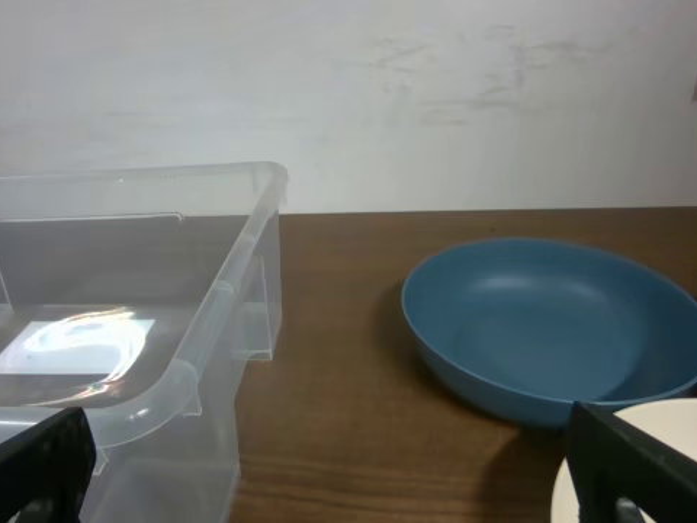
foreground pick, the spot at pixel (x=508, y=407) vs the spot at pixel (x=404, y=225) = spot at pixel (x=508, y=407)
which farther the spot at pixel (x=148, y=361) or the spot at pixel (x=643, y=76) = spot at pixel (x=643, y=76)
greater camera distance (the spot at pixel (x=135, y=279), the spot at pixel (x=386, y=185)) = spot at pixel (x=386, y=185)
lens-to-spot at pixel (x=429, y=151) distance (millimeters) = 584
